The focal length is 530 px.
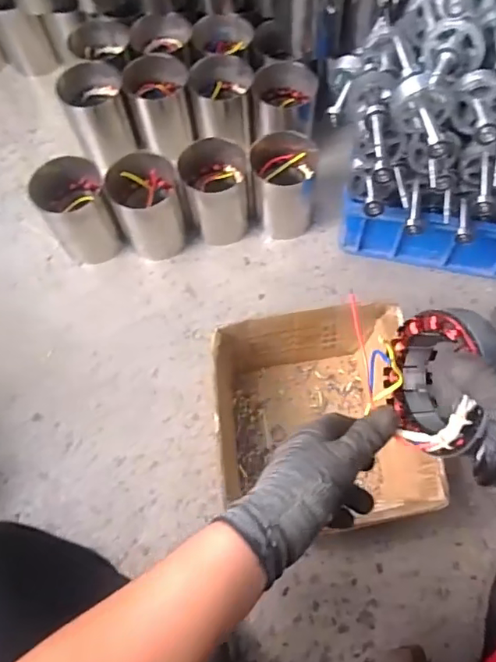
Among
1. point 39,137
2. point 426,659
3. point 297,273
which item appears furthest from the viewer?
point 39,137

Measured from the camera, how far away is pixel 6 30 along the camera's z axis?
1.127 meters

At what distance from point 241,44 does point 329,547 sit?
947 mm

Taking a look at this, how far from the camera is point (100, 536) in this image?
0.797 meters

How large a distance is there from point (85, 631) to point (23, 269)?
2.637 ft

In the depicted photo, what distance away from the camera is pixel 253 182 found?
92.5cm

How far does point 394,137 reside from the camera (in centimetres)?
73.6

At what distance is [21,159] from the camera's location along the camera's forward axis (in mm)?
1117

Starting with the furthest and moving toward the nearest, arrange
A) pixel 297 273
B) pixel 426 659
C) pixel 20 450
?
pixel 297 273 → pixel 20 450 → pixel 426 659

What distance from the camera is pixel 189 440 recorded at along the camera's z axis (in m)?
0.859

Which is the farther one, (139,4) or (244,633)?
(139,4)

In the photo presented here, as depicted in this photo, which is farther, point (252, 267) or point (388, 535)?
point (252, 267)

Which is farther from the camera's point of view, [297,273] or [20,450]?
[297,273]

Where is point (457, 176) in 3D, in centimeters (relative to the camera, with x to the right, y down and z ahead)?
(31.8, -23.5, 77.6)

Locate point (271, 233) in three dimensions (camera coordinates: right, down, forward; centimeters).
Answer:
(4.7, -18.8, 101.0)

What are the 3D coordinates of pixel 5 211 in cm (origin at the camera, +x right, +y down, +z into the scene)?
(-47.4, -23.5, 105.3)

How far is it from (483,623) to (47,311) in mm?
842

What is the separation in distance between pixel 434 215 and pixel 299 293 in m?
0.270

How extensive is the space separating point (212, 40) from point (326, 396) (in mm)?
748

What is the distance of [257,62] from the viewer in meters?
1.016

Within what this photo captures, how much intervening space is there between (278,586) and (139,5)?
108.5cm

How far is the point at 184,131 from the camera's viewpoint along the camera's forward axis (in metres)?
1.054

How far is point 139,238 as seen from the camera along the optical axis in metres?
0.964
